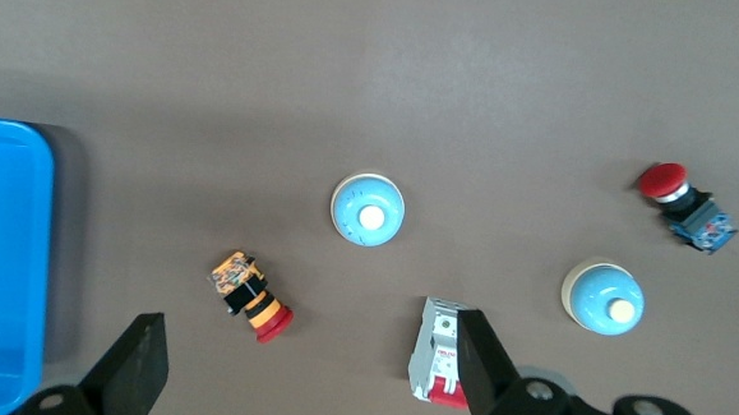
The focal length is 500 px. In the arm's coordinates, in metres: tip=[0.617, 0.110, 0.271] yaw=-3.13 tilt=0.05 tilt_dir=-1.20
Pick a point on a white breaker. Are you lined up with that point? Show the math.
White breaker: pixel (433, 364)
Spot straight below the gripper: (333, 185)
Error right in the image ≈ 0.078 m
Error up in the image ≈ -0.135 m
Image right, in the arm's axes = (cos(yaw), sin(yaw)) = (cos(-3.13), sin(-3.13)) = (-1.000, -0.012)
Image up, in the arm's axes = (-sin(yaw), cos(yaw)) = (0.012, -1.000)
Move = error right * image right + error up * image up = 0.078 * (-1.000, -0.012) + (-0.135) * (0.012, -1.000) = (-0.080, 0.134) m
Goal = tip + move = (0.617, 0.110) + (-0.080, 0.134) = (0.537, 0.244) m
Length of the move = sqrt((-0.080)^2 + 0.134^2) = 0.156 m
Lined up (within 0.02 m)? 0.156 >= 0.02, so no
